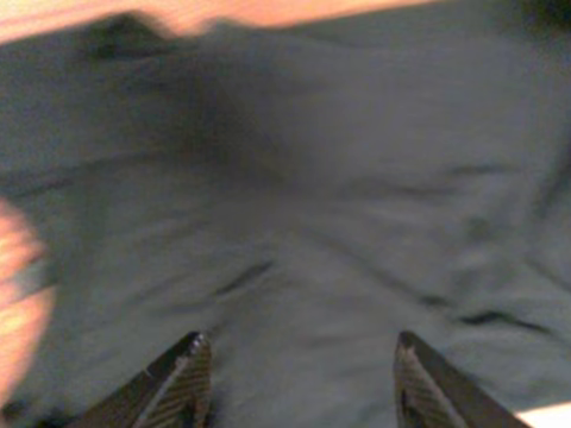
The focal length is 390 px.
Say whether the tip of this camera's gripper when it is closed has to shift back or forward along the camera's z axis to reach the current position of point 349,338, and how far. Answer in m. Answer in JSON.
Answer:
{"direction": "forward", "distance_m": 0.175}

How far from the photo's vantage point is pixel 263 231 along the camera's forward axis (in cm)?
27.7

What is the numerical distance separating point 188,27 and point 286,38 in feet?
0.246

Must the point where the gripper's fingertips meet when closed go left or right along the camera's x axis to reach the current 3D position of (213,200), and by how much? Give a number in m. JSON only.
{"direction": "left", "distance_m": 0.053}

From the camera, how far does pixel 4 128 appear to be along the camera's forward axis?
278 millimetres

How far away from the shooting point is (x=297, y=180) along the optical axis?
284mm

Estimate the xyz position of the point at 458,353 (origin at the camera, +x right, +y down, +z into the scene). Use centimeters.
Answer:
(12.4, 10.0, 27.2)

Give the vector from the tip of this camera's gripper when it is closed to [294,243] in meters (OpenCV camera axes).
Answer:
(0.005, -0.013, 0.182)

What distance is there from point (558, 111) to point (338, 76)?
180mm

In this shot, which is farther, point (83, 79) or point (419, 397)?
point (83, 79)

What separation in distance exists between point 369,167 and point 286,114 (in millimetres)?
74

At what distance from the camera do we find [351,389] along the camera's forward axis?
26.5 cm

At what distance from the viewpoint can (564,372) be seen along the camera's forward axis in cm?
27.3

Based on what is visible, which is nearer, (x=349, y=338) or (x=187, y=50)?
(x=349, y=338)

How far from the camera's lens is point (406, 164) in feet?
0.949

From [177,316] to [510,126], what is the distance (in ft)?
0.949

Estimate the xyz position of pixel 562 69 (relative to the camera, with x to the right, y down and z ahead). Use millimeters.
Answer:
(226, -118, 307)

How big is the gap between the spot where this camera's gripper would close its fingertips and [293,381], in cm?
18.7

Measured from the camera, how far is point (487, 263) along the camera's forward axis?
0.282 metres

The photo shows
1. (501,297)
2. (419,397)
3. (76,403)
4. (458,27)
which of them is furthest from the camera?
(458,27)

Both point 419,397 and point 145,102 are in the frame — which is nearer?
point 419,397

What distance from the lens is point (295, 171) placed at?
0.285m

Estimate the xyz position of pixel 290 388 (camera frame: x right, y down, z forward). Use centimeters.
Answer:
(0.4, 11.9, 26.4)

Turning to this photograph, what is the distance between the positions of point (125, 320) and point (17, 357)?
7.3cm

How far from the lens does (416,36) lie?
0.304 metres

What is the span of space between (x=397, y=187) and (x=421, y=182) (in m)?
0.019

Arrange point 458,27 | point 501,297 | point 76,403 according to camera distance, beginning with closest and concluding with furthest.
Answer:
point 76,403
point 501,297
point 458,27
